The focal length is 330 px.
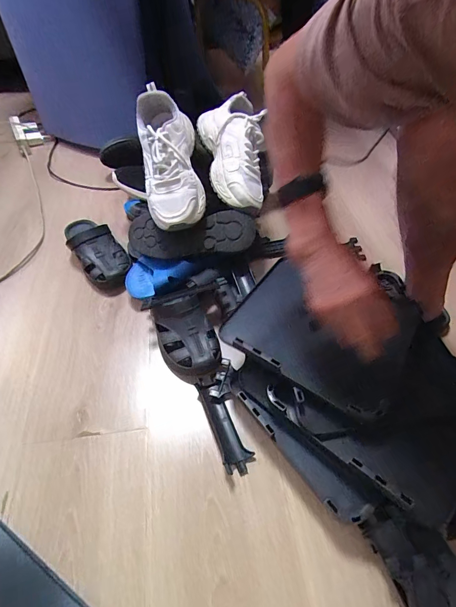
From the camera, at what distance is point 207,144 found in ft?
2.347

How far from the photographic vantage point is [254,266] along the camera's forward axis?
0.756 m

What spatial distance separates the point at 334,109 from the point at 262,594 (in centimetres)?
57.0

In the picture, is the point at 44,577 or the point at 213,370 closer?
the point at 44,577

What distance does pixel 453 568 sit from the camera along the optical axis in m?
0.401

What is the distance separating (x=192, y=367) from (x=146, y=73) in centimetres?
121.5

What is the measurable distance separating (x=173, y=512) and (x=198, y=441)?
100mm

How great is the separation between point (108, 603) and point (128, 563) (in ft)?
0.134

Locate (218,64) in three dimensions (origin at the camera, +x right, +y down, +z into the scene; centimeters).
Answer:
(-3.8, -92.7, 129.7)

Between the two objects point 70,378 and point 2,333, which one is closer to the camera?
point 70,378

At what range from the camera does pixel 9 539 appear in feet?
1.437

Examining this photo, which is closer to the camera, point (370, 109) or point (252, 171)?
point (370, 109)

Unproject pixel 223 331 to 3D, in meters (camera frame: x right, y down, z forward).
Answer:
(-0.007, 0.045, 0.537)

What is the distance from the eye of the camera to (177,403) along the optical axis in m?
0.566

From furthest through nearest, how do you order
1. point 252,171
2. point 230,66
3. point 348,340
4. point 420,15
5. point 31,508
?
point 230,66 > point 252,171 > point 31,508 > point 348,340 > point 420,15

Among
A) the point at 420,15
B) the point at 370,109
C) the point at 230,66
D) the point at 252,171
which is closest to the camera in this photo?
the point at 420,15

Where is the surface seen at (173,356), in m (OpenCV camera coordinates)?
(-0.095, 0.092, 0.584)

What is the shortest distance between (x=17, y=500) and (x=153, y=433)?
198mm

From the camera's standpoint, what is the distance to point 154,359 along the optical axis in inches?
24.10

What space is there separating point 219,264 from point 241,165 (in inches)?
8.17

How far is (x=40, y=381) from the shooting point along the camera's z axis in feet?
1.902

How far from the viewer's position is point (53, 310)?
2.227 feet

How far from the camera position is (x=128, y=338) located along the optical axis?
0.647 m
